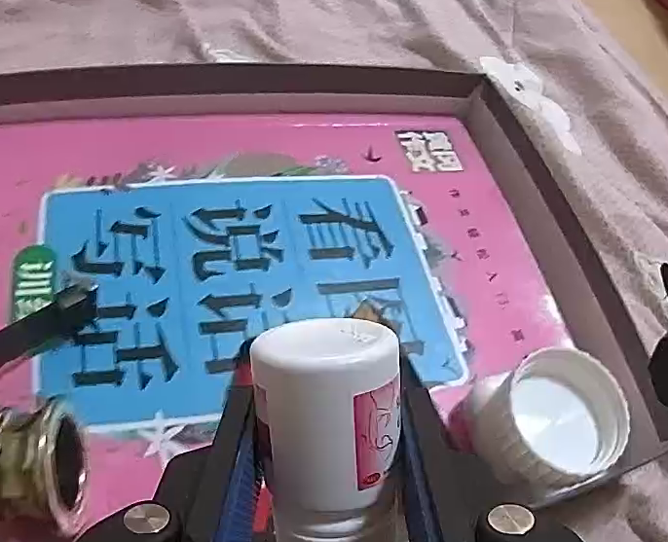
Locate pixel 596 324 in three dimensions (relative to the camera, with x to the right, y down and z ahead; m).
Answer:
(0.118, 0.025, 0.251)

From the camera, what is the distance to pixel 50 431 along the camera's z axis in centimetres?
15.3

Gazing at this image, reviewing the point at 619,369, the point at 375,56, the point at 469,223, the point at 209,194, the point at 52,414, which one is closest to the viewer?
the point at 52,414

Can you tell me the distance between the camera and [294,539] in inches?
4.15

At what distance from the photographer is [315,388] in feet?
0.32

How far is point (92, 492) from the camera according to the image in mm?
180

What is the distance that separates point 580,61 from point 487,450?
0.32 meters

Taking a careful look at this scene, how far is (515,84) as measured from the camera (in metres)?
0.40

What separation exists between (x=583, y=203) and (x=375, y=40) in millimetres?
176

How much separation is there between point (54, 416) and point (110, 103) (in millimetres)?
172

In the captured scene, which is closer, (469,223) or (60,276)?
(60,276)

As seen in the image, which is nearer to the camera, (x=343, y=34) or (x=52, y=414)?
(x=52, y=414)

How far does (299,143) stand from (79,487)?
0.19 m

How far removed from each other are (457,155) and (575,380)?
0.15 meters

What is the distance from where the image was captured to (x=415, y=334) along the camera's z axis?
0.24 m

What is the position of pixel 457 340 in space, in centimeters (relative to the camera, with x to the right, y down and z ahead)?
(5.2, 2.9, 24.8)

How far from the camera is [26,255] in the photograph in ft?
0.74

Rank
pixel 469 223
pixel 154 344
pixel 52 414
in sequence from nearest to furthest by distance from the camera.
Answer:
pixel 52 414, pixel 154 344, pixel 469 223

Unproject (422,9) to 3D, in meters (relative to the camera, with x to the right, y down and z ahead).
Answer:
(0.062, -0.185, 0.394)

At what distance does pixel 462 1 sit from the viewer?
44.8 centimetres

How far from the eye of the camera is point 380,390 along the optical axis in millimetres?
100

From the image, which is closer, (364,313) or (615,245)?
(364,313)

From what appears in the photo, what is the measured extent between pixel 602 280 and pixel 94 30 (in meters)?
0.31
